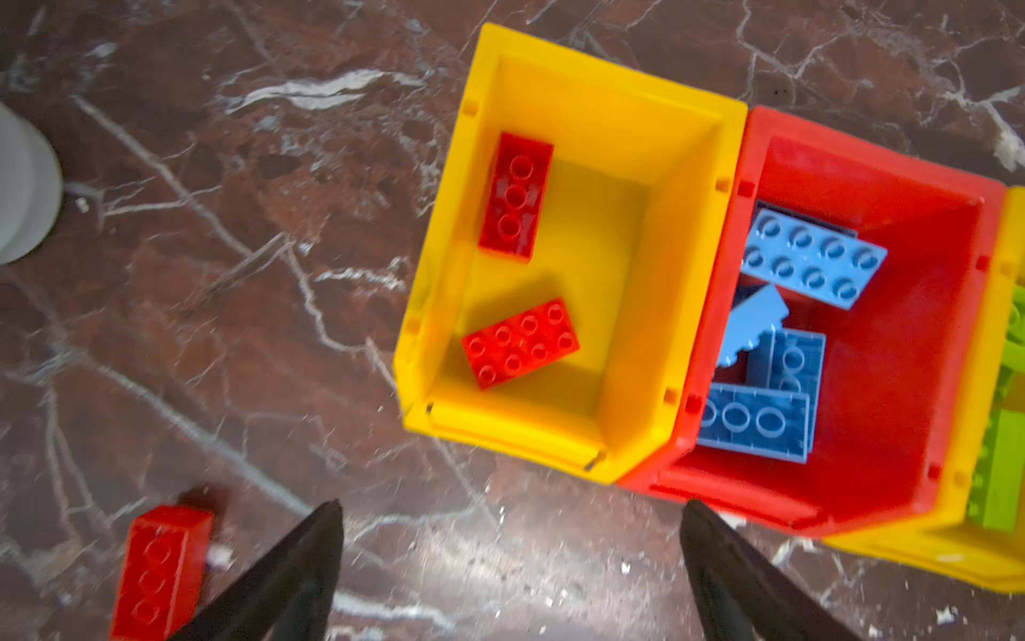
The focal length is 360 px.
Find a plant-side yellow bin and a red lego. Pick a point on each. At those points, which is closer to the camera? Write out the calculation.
Plant-side yellow bin: pixel (646, 137), depth ≈ 17.9 cm
Red lego: pixel (531, 339), depth ≈ 21.0 cm
Comparison: 17.9 < 21.0
Answer: plant-side yellow bin
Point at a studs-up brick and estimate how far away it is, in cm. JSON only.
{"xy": [798, 255], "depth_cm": 19.2}
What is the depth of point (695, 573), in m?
0.09
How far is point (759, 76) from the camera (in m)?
0.23
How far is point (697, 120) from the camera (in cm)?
15.8
